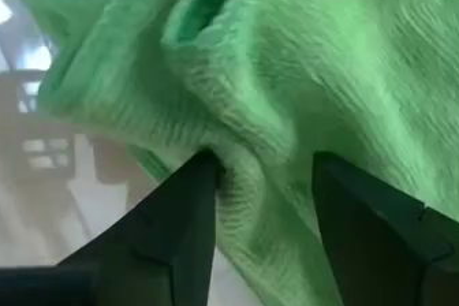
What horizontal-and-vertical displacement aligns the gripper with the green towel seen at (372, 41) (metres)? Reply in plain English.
Slide 0.023 metres right and 0.031 metres up.
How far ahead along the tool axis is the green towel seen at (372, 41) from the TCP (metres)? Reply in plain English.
That'd be 0.007 metres.
